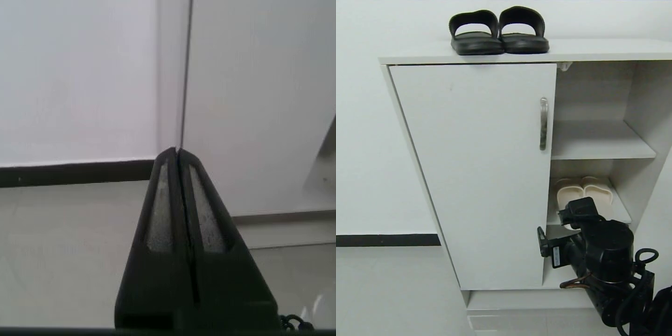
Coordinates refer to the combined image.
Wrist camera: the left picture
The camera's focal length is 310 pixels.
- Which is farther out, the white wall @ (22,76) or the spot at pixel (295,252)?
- The spot at pixel (295,252)
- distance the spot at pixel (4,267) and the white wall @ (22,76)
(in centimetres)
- Approx. 45.9 cm
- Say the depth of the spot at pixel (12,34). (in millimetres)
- Approx. 631 mm
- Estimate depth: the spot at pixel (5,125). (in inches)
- Approx. 29.6 in
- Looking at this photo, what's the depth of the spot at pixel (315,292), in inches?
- Approx. 28.7 in
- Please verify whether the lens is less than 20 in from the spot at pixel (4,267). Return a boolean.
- False
